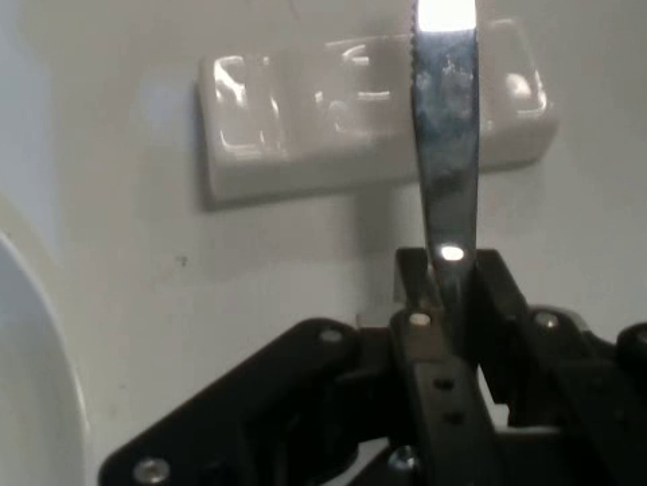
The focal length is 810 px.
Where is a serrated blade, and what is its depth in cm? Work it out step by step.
Position in the image: (443, 41)
Opposite edges: (412, 94), (478, 94)
Span in pixels = 478 − 412 = 66 px
Actual span ≈ 1.4 cm
Depth = focal length × actual span / span in pixels = 810 × 1.4 / 66 = 17.2 cm
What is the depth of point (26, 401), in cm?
19.2
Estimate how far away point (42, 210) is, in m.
0.227
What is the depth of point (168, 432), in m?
0.109
